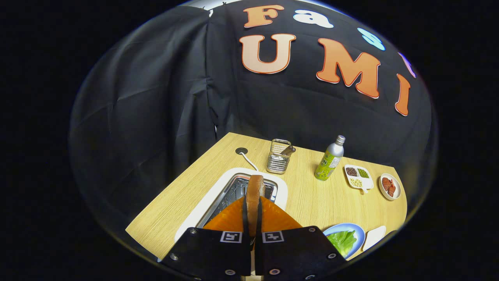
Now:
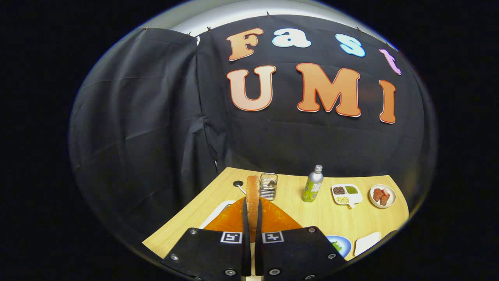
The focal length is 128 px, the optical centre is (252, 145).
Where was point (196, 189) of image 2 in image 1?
[192, 157]
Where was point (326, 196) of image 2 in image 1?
[340, 176]
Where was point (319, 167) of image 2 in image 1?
[341, 137]
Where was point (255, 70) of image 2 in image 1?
[273, 36]
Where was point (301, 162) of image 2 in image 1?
[312, 136]
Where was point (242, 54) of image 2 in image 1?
[259, 23]
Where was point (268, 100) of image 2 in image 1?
[284, 65]
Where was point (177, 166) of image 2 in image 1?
[173, 132]
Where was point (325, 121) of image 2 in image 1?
[343, 95]
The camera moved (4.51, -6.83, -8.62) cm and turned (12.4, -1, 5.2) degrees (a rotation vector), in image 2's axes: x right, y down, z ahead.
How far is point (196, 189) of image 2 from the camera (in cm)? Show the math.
In image 1: (192, 157)
Lens distortion: too large to triangulate
Depth ≈ 87.3 cm
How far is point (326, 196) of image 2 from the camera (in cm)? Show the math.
In image 1: (340, 176)
Lens distortion: too large to triangulate
Depth ≈ 47.7 cm
